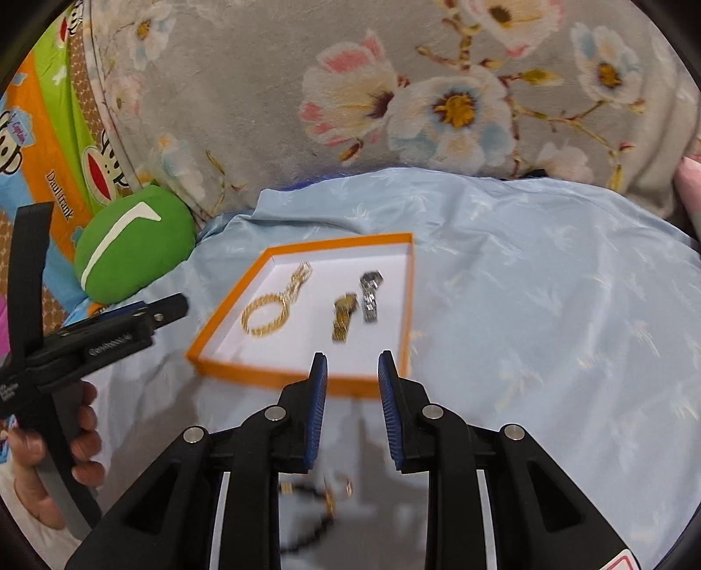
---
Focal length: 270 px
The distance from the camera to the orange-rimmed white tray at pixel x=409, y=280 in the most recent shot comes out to 10.7 in.
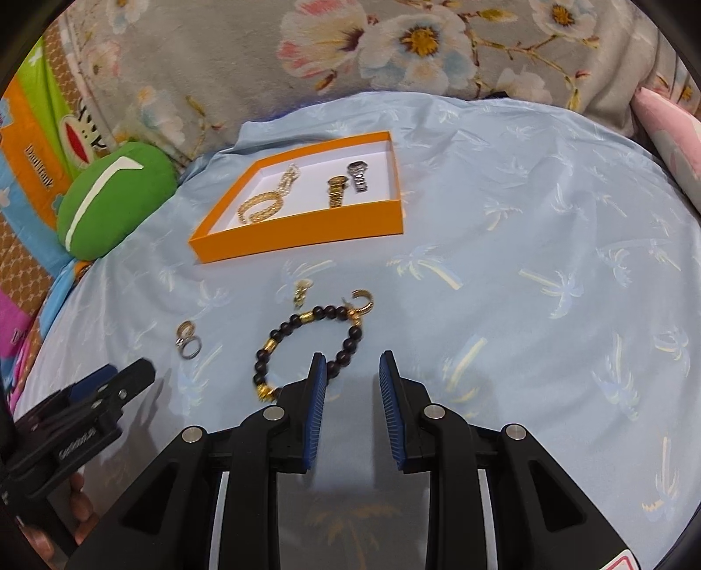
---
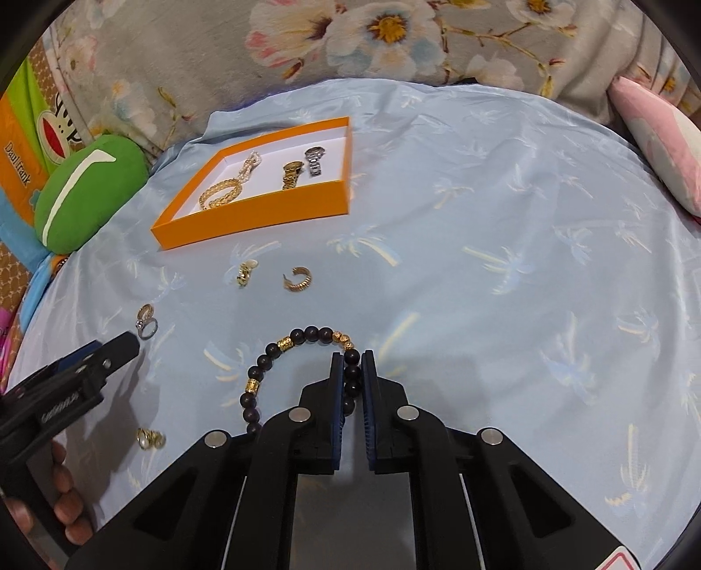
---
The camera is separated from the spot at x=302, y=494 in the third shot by 3.7 in.
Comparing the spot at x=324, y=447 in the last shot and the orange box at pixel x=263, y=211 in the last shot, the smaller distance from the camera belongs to the spot at x=324, y=447 in the last shot.
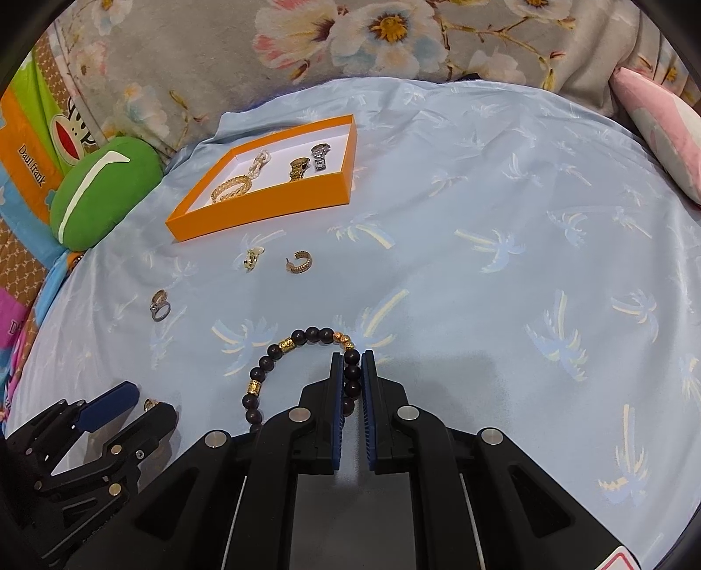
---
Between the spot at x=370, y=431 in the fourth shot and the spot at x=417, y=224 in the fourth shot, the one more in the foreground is the spot at x=370, y=431 in the fourth shot.
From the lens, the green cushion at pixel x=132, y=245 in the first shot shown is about 17.9 in away.
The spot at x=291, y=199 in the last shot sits 8.8 in from the camera.
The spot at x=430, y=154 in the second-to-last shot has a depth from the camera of 10.3 in.
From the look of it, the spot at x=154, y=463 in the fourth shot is 4.3 in from the camera.
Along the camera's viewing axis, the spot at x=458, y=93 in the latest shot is 13.2 in out.
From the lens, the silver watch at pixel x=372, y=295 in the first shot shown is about 10.8 in away.
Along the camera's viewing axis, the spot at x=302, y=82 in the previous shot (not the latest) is 16.0 in out.
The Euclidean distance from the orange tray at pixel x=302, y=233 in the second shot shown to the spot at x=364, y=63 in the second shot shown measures 16.1 in.
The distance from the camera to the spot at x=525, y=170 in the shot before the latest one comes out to 8.7 in.
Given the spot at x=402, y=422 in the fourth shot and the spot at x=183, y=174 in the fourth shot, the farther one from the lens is the spot at x=183, y=174 in the fourth shot.
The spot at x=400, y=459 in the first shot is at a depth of 2.5 in.
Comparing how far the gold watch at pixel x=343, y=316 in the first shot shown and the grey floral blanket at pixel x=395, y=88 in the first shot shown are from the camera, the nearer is the gold watch.
